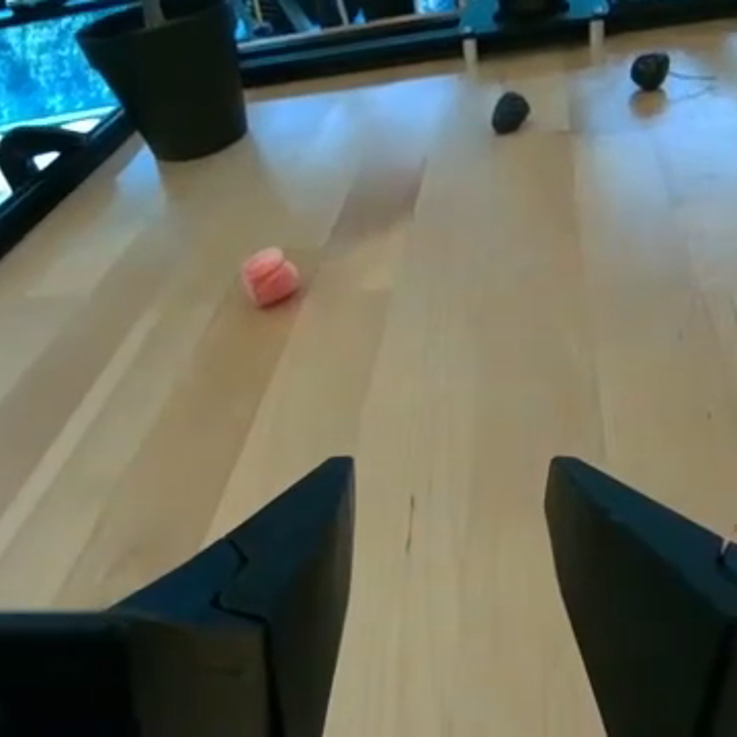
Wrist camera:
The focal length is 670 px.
how much sideways and how much vertical for the gripper to target the dark berry at pixel (514, 109)
Right by 7.0 cm; up by 7.2 cm
Along the approach vector, what's the offset from the TCP to the dark berry at pixel (514, 109)?
38.9 cm
